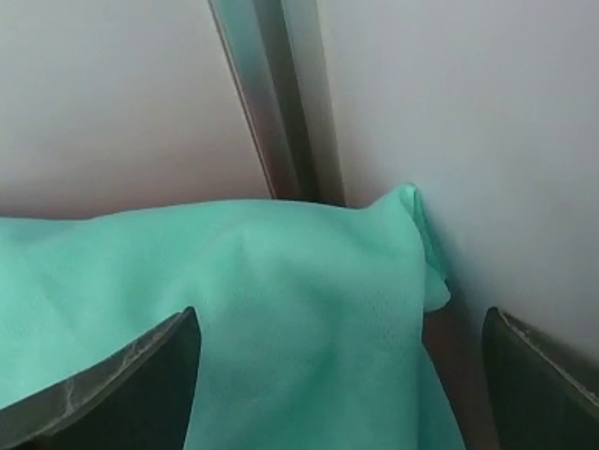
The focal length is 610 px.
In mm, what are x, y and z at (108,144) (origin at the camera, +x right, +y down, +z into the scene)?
(-72, -30, 237)

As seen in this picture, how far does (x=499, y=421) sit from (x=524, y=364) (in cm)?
2.6

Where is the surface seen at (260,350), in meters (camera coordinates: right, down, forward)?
(-0.010, 0.033, 0.161)

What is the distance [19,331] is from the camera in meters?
0.184

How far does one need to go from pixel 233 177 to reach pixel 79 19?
101 mm

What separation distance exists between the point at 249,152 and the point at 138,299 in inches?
4.15

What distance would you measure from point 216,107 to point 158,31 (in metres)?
0.041

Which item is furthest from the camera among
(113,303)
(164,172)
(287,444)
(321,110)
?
(164,172)

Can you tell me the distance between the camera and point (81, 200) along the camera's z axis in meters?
0.255

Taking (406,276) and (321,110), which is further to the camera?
(321,110)

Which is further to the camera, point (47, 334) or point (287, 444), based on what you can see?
point (47, 334)

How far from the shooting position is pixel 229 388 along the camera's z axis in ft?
0.522

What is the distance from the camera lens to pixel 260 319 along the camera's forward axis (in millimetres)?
163

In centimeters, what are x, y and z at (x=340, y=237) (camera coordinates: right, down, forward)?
(1.2, 0.4, 16.8)

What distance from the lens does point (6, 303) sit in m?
0.187

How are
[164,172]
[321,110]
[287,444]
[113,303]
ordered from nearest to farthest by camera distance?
[287,444], [113,303], [321,110], [164,172]

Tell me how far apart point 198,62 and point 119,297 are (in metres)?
0.091

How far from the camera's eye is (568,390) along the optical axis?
9.2 centimetres

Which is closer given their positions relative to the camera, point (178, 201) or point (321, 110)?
point (321, 110)

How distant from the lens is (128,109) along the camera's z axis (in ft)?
0.745

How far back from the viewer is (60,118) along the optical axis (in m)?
0.221

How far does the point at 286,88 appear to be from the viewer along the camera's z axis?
22.6 cm

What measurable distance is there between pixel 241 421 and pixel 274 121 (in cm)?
12.5
